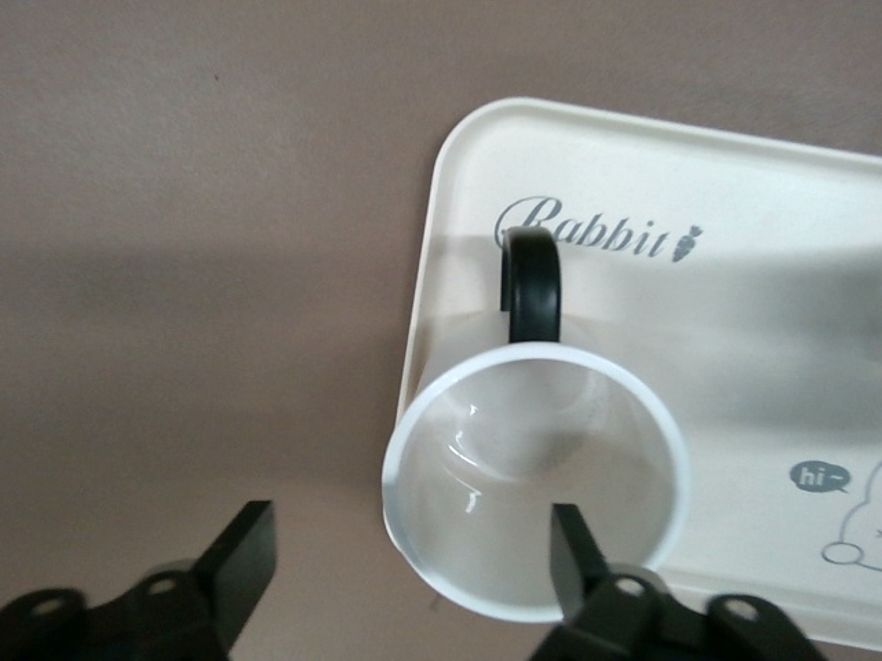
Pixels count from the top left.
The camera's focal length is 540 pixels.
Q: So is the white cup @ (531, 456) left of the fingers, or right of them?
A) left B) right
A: B
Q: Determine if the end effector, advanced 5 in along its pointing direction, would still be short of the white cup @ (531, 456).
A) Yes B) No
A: B
